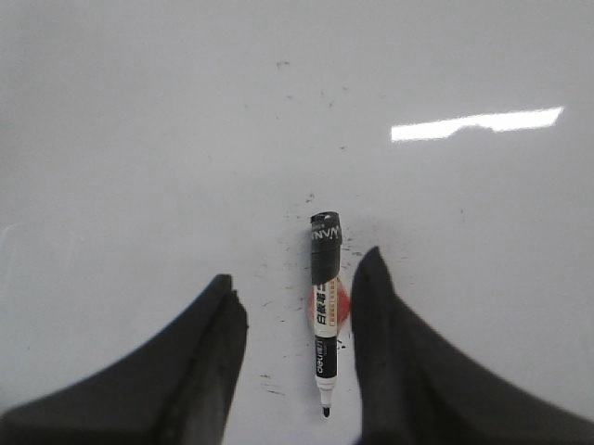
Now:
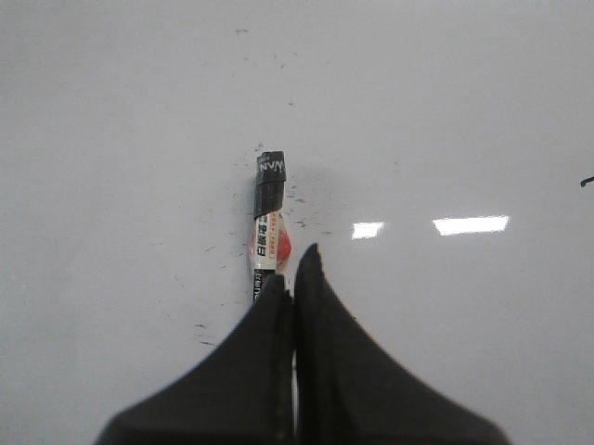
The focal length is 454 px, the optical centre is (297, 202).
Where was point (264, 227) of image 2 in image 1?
[322, 296]
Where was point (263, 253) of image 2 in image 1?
[323, 321]
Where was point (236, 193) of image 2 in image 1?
[289, 247]
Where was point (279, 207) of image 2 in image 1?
[337, 272]
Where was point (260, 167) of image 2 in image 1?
[315, 233]
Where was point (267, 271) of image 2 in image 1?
[328, 338]
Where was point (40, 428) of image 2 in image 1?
out of view
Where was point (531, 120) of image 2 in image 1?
out of view
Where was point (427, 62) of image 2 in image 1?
[501, 93]
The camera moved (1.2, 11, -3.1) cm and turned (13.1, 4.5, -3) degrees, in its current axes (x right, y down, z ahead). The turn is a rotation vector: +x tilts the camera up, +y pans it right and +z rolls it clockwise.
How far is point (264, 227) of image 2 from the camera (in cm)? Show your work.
Match in image 1: (322, 296)
Lens distortion: small
Corrected for the turn = (322, 296) rotated by (-13.1, -4.5, 3) degrees = (279, 412)
Disparity in y = 412 − 227 = 185 px
Pixels from centre = 412 − 202 = 210 px
Depth = (focal length × move down − pixels from centre × move ahead) / disparity = (454 × 11 − 210 × (-3.1)) / 185 = (4994 − (-651)) / 185 = 5645 / 185 = 30.5 cm
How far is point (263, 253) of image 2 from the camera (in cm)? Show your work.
Match in image 1: (323, 321)
Lens distortion: small
Corrected for the turn = (323, 321) rotated by (-13.1, -4.5, 3) degrees = (278, 441)
Disparity in y = 441 − 253 = 188 px
Pixels from centre = 441 − 202 = 239 px
Depth = (focal length × move down − pixels from centre × move ahead) / disparity = (454 × 11 − 239 × (-3.1)) / 188 = (4994 − (-740.9)) / 188 = 5734.9 / 188 = 30.5 cm
